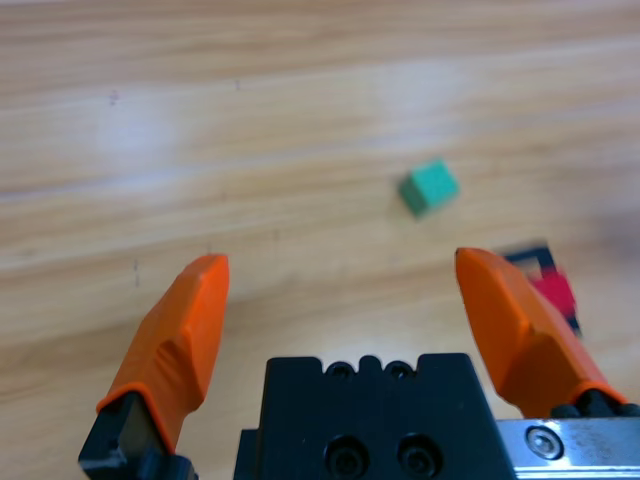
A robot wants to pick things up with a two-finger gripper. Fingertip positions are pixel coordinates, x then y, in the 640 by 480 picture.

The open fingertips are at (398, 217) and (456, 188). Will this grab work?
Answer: Yes

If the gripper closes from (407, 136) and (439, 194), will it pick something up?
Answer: No

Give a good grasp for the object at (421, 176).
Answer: [[406, 165], [444, 227]]

